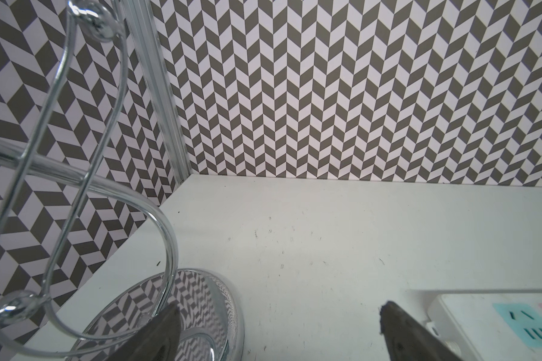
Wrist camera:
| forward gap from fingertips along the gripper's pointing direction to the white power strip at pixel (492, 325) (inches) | 2.3 |
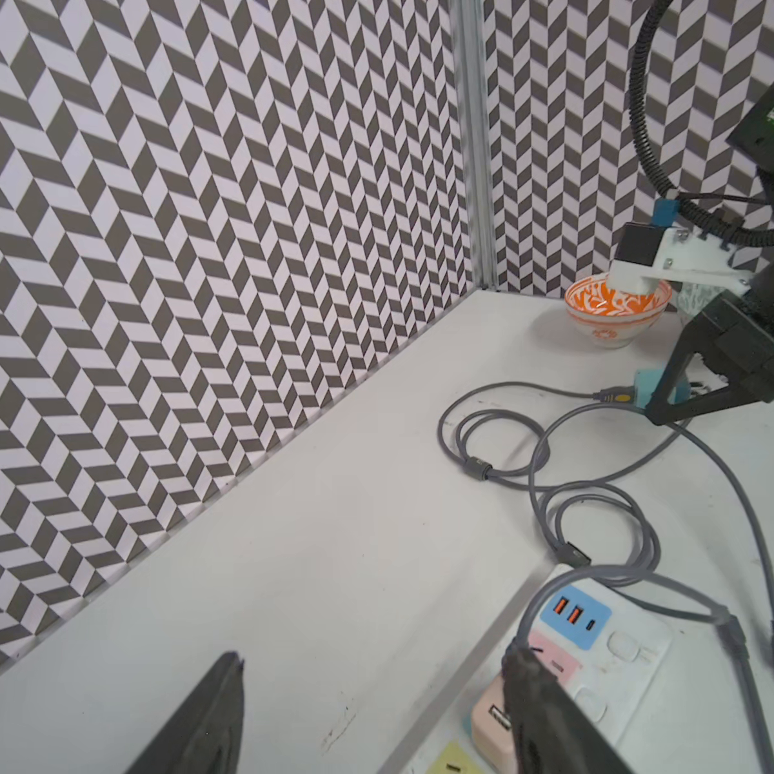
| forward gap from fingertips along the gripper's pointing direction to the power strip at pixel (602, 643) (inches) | 5.1 |
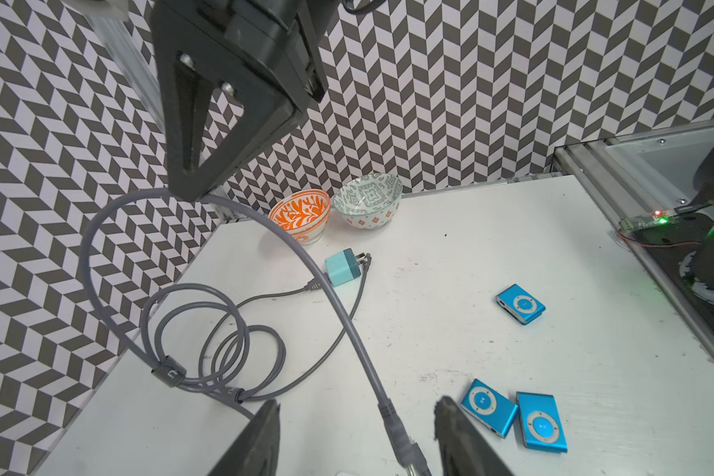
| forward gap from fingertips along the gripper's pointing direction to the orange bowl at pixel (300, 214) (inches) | 16.9 |
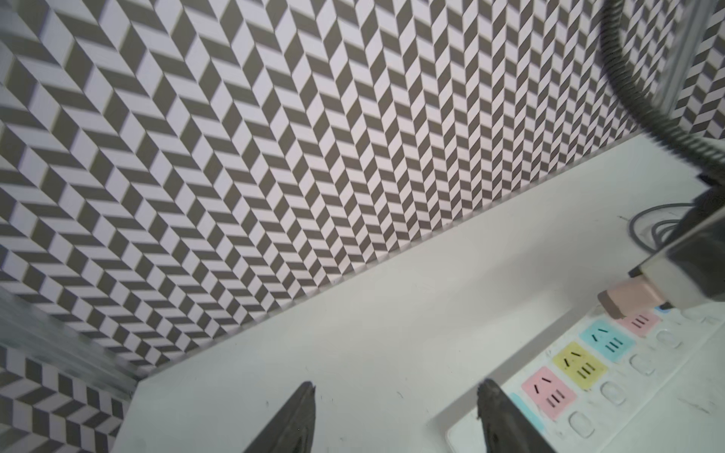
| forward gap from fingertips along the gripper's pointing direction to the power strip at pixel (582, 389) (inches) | 4.1 |
